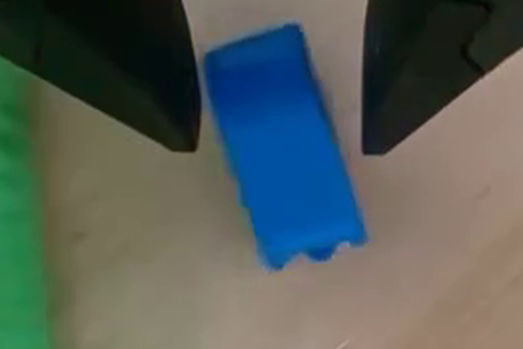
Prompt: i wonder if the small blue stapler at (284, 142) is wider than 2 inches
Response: No

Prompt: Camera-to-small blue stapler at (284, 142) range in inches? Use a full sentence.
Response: Seen from the camera, the small blue stapler at (284, 142) lies at a depth of 4.1 inches.

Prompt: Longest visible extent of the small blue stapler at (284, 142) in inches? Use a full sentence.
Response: Physically, the small blue stapler at (284, 142) is about 1.6 inches in length.

